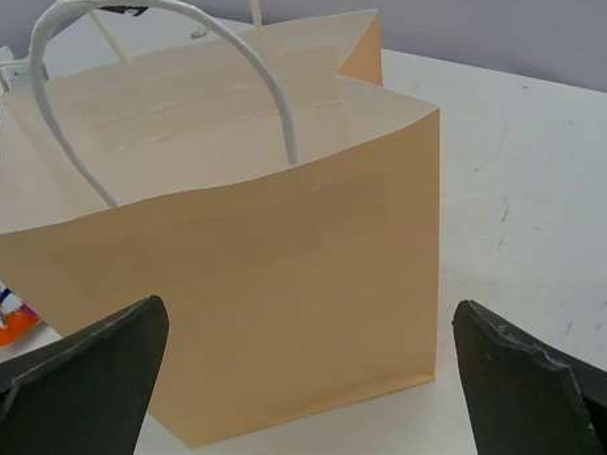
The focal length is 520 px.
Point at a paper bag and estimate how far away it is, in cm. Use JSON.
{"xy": [292, 273], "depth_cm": 27.2}
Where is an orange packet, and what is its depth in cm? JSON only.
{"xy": [4, 318], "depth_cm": 48.6}
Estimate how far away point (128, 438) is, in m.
0.122
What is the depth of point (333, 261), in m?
0.273
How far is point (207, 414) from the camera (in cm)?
37.5
